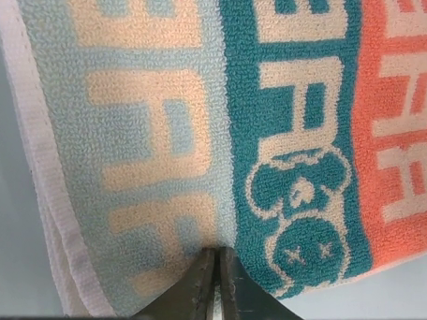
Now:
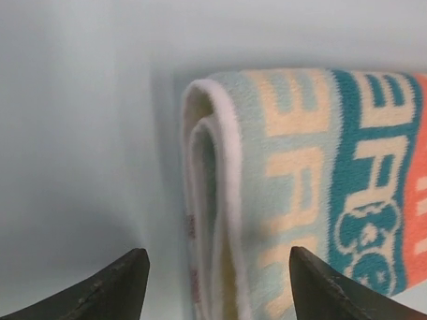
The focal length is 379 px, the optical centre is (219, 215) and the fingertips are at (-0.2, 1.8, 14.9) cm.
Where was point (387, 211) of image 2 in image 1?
[327, 162]
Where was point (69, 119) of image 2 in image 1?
out of view
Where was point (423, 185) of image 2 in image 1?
[383, 130]
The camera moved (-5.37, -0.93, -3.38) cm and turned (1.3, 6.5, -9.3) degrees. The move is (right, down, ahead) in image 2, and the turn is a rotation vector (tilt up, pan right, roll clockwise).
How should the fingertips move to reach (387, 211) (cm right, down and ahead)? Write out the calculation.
In image 1: (327, 162)
Lens distortion: small
Corrected for the turn = (327, 162) rotated by (-1.3, -6.5, 9.3) degrees = (288, 186)
Disparity in x = 288 − 387 = -99 px
Pixels from centre = 288 − 219 = 69 px
Depth = (focal length × move right − pixels from centre × move ahead) ÷ disparity = (379 × (-5.37) − 69 × (-3.38)) ÷ (-99) = (-2035.23 − (-233.22)) ÷ (-99) = -1802.01 ÷ (-99) = 18.2 cm
Right of the camera = (x − centre x) × depth ÷ focal length = (387 − 219) × 18.2 ÷ 379 = 8.1 cm
Down from the camera = (y − centre y) × depth ÷ focal length = (211 − 215) × 18.2 ÷ 379 = -0.2 cm
Offset = (right, down, depth) − fingertips = (8.1, -0.2, 18.2) − (-0.2, 1.8, 14.9) = (8.3, -2.0, 3.3) cm
Would the fingertips close on that exact spot? no
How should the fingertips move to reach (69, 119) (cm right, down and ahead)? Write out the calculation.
In image 1: out of view, so can't triangulate
Depth ≈ 13.1 cm
Right of the camera = (x − centre x) × depth ÷ focal length = (69 − 219) × 13.1 ÷ 379 = -5.2 cm
Down from the camera = (y − centre y) × depth ÷ focal length = (119 − 215) × 13.1 ÷ 379 = -3.3 cm
Offset = (right, down, depth) − fingertips = (-5.2, -3.3, 13.1) − (-0.2, 1.8, 14.9) = (-5.0, -5.1, -1.8) cm
Would the fingertips close on that exact spot? no
